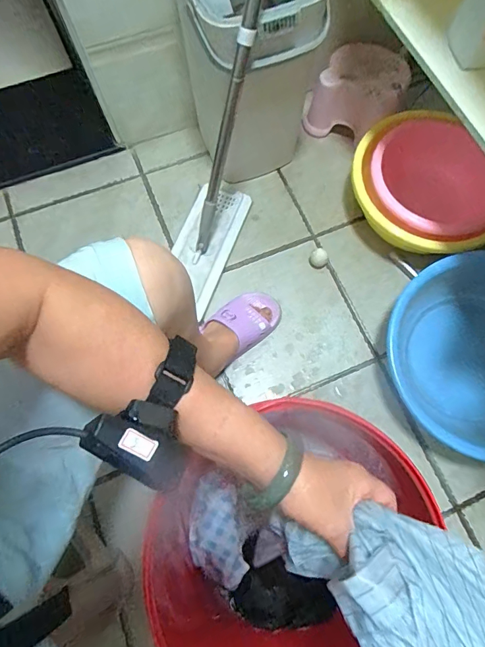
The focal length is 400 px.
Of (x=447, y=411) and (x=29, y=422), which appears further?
(x=447, y=411)

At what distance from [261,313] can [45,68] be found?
0.842m

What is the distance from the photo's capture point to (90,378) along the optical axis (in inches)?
11.40

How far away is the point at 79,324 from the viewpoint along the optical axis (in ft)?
0.912

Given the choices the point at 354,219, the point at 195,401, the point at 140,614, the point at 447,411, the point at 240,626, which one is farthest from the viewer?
the point at 354,219

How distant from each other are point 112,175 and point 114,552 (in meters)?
0.764

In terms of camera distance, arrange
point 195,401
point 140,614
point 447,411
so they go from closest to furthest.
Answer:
point 195,401 < point 140,614 < point 447,411

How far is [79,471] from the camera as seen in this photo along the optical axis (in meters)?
0.455

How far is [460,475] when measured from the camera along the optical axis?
0.737 m

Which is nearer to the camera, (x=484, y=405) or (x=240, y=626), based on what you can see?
(x=240, y=626)

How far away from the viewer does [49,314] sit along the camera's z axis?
0.272 meters

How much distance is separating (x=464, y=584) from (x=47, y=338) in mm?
334

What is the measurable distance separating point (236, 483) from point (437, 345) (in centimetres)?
48.4

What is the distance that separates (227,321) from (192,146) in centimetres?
48.2

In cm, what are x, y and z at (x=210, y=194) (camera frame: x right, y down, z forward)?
(-5.9, -24.2, 74.8)

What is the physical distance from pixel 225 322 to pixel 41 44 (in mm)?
796

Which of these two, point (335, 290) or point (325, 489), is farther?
point (335, 290)

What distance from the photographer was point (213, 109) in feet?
3.015

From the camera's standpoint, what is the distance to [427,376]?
31.17 inches

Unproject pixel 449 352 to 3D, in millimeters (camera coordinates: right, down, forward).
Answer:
(413, 57, 786)

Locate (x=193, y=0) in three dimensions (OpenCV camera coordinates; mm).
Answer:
(-69, -455, 559)

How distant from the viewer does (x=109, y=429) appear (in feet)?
0.863

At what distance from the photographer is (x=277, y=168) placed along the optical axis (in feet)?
3.087
